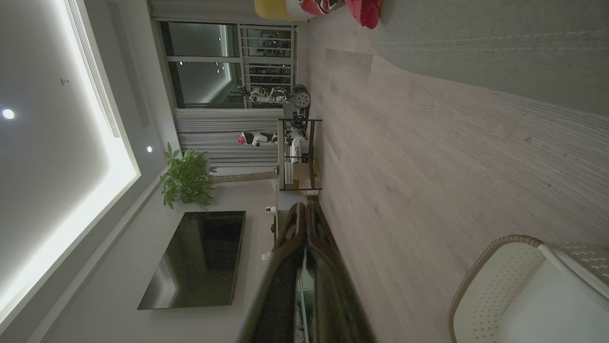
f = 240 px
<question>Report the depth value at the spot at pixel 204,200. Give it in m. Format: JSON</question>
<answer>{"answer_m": 3.38}</answer>
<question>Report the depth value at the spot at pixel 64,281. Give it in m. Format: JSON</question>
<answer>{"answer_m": 2.14}</answer>
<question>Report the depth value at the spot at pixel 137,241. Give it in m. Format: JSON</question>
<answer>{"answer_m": 2.75}</answer>
